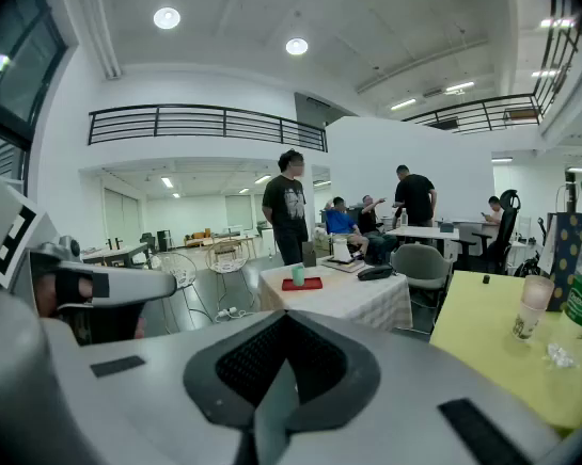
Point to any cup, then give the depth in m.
297,275, 0.75m
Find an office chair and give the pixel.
422,270
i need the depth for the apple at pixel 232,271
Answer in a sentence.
This image doesn't seem to have an apple in it.
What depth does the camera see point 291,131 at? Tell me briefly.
Roughly 3.95m.
